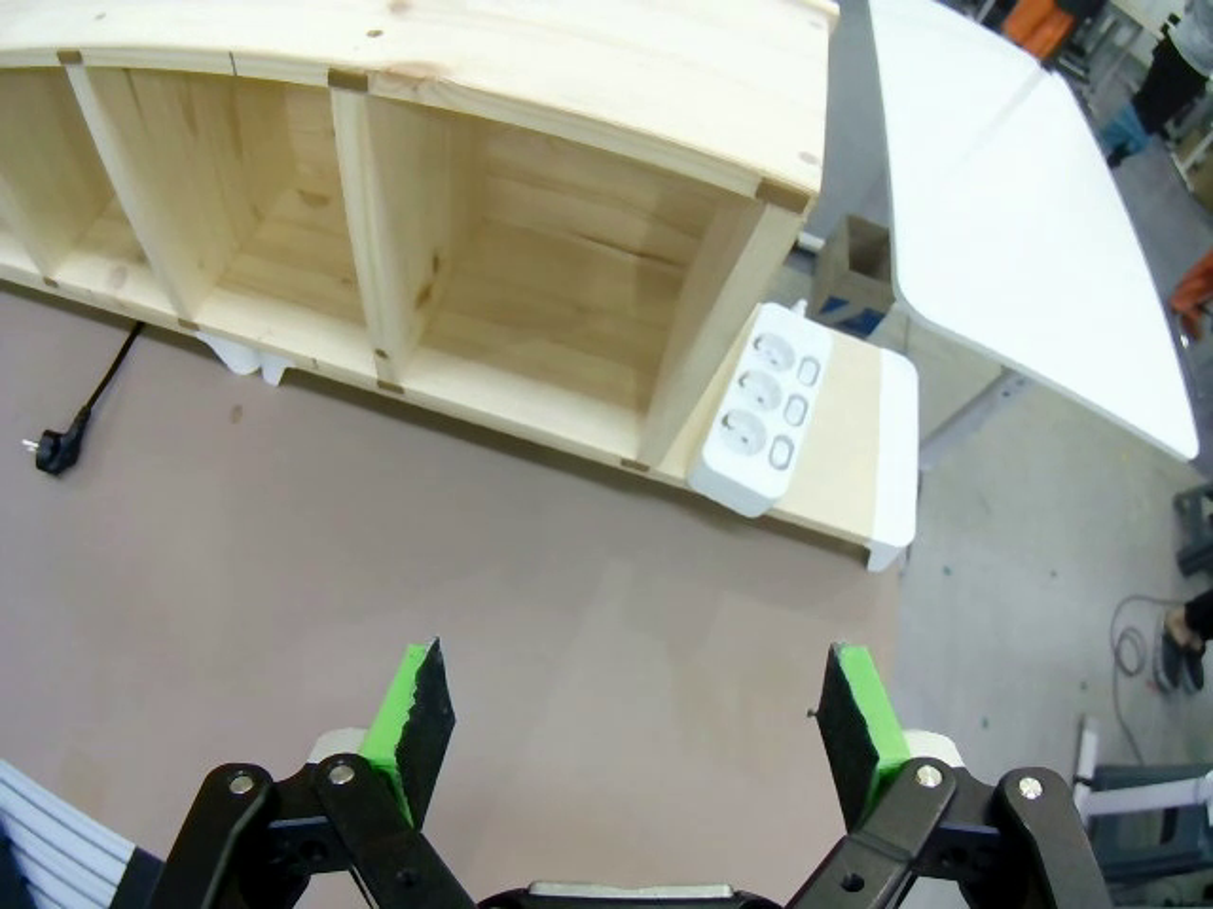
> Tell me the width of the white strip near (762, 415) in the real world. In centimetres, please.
6.8 centimetres
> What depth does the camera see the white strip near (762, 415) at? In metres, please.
0.509 metres
